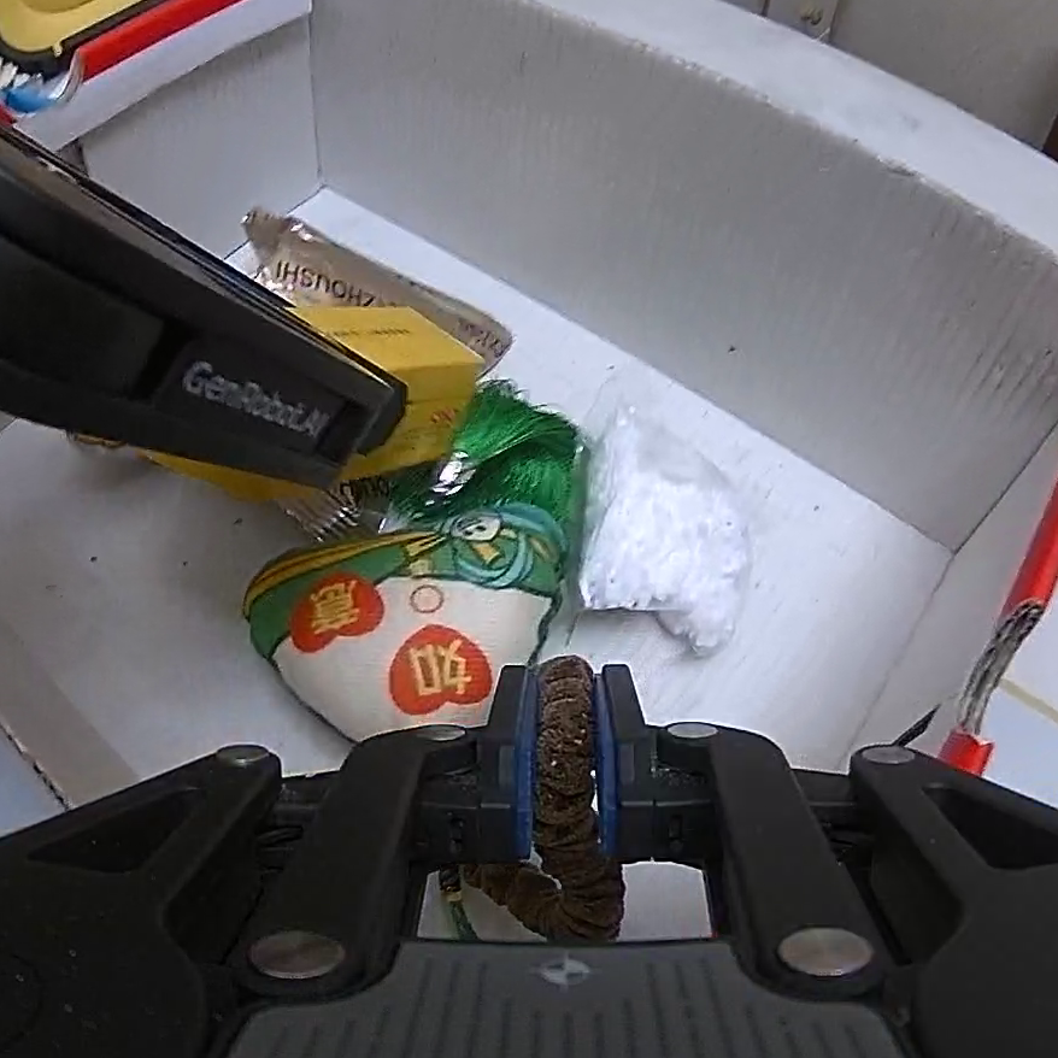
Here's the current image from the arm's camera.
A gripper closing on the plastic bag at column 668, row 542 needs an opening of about 2 inches.
